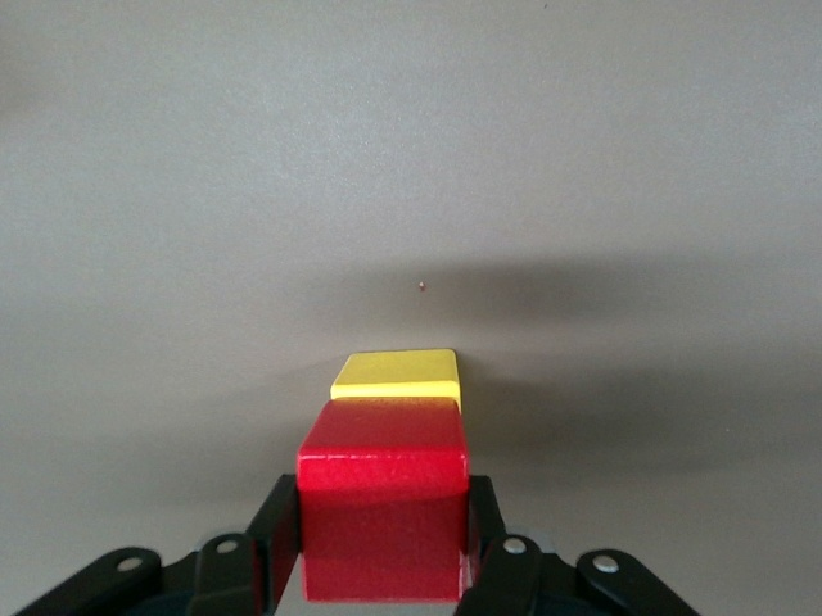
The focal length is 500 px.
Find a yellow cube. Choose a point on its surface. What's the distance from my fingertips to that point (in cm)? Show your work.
Where the fingertips would meet: at (383, 501), depth ≈ 16.4 cm
Yellow cube: at (396, 376), depth ≈ 19.9 cm
Ahead = object depth − fingertip depth = 19.9 − 16.4 = 3.5 cm
Right of the fingertips ≈ 0.3 cm
Down from the fingertips ≈ -3.7 cm
Straight-line distance = √(ahead² + right² + down²) = √(3.5² + 0.3² + (-3.7)²) = 5.1 cm
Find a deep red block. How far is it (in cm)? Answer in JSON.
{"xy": [384, 515], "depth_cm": 14.5}
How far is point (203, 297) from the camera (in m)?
0.234
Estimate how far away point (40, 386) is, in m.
0.244
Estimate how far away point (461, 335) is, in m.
0.234
